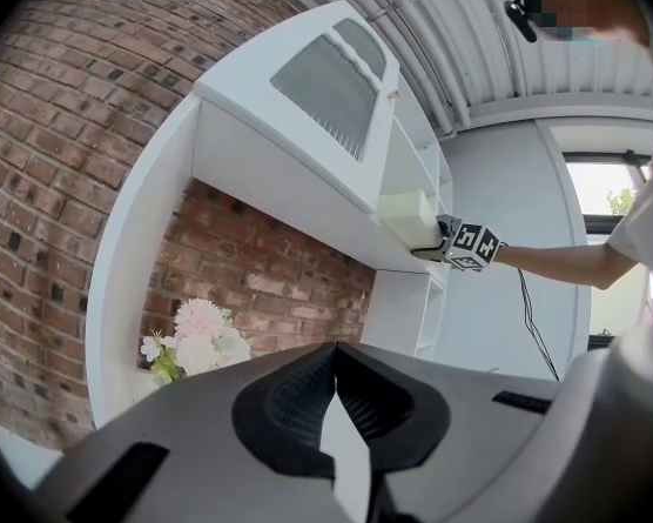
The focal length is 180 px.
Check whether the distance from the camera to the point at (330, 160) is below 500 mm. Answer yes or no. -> yes
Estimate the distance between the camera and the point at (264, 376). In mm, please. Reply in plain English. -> 68 mm from the camera.
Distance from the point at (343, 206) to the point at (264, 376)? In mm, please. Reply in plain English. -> 272 mm or so.
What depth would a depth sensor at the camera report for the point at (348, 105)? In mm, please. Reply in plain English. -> It's roughly 246 mm from the lens.
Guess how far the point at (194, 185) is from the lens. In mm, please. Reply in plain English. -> Depth: 354 mm.
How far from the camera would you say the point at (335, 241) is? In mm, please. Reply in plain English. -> 513 mm, roughly.
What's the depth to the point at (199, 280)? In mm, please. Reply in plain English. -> It's roughly 384 mm from the lens.
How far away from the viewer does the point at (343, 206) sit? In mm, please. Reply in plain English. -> Around 292 mm.
